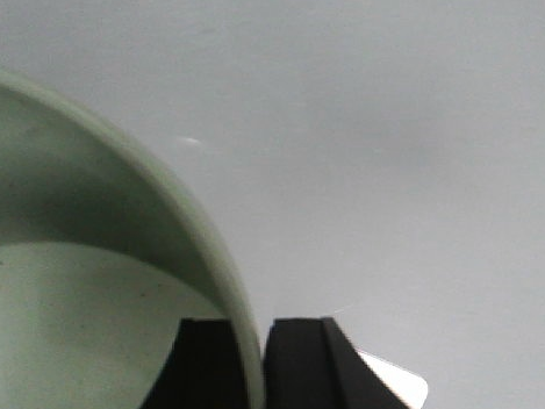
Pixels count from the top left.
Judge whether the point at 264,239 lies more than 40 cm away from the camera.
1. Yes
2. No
2
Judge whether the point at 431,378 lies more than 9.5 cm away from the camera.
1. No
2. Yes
2
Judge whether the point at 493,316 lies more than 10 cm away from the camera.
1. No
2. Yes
2
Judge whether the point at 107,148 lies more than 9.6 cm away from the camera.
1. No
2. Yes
2
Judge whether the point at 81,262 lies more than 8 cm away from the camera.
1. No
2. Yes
2
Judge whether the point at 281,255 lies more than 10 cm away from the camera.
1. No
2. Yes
2
